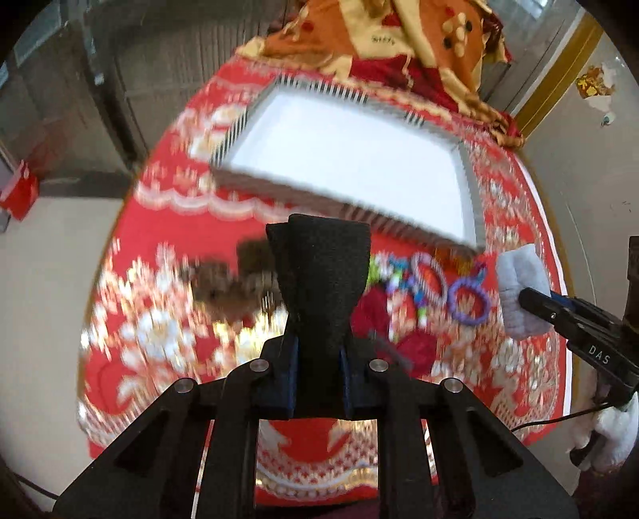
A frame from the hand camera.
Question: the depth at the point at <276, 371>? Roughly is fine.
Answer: 8 cm

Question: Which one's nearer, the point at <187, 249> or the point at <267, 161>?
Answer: the point at <187, 249>

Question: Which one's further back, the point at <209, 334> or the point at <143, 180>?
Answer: the point at <143, 180>

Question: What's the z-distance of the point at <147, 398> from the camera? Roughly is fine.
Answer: 17 cm

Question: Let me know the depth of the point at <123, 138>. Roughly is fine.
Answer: 84 cm

